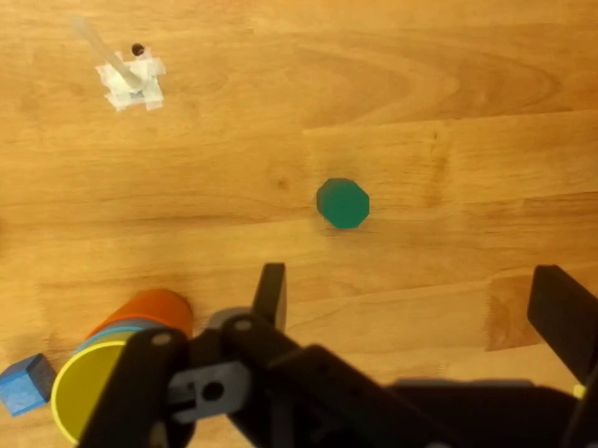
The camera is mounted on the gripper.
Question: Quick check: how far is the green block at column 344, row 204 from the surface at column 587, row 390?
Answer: ~11.0in.

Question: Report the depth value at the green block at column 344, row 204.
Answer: ~14.2in.

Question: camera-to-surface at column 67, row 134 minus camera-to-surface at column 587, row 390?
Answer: ~11.0in.

